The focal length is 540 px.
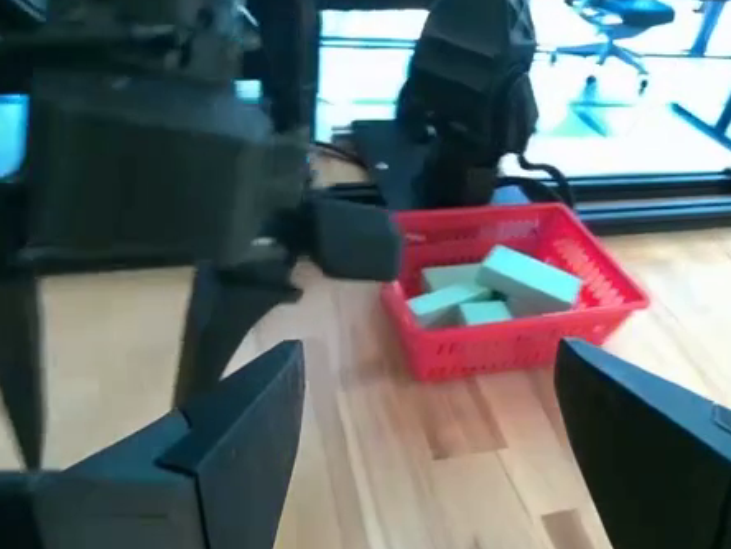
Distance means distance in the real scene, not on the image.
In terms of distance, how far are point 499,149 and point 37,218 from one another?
331 mm

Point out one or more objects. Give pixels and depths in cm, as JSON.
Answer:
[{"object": "teal blocks", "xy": [498, 286], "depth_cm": 34.4}]

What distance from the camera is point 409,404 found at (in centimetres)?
31.3

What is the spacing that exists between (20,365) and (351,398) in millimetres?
184

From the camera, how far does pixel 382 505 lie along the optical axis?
0.867 feet

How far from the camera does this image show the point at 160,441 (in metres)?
0.07

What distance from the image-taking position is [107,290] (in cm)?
36.6

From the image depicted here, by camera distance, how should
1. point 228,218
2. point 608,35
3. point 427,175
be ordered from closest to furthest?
point 228,218
point 427,175
point 608,35

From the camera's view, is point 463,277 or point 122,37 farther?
point 463,277

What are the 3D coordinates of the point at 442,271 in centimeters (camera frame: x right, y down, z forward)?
(5.6, -0.2, 38.6)

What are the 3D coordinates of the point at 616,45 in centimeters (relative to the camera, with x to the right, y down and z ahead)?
(160.3, -146.2, 332.3)

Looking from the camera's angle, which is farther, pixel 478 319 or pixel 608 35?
pixel 608 35

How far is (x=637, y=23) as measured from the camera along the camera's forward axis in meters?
3.20

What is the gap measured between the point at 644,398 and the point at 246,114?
0.314ft

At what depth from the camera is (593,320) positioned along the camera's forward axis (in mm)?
315

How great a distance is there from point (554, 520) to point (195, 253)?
0.768 feet

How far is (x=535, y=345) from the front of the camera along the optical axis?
0.32 m

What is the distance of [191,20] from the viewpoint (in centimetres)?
15.4
